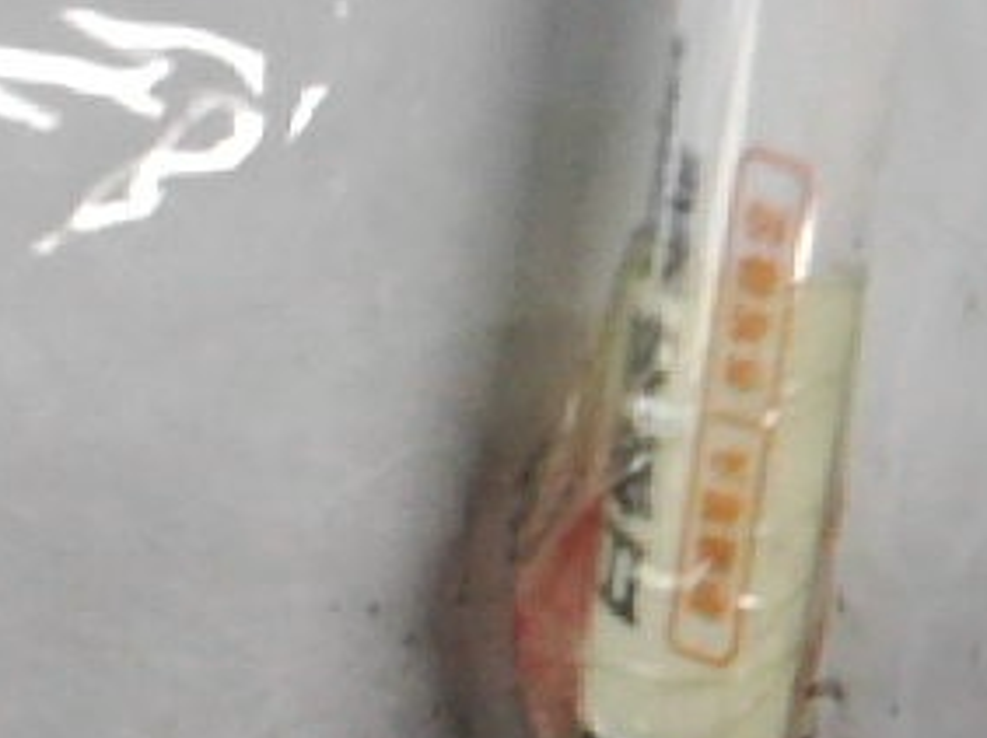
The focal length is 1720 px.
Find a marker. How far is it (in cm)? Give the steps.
Location: (712, 435)
Endpoints: (558, 528), (828, 566)
Span in pixels = √((828 - 558)² + (566 - 528)²) = 273 px
Real span ≈ 2.0 cm
Distance = focal length · real span / span in pixels = 1720 · 2.0 / 273 = 12.6 cm
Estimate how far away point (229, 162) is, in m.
0.115
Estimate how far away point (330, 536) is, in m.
0.128
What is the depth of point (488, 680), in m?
0.140
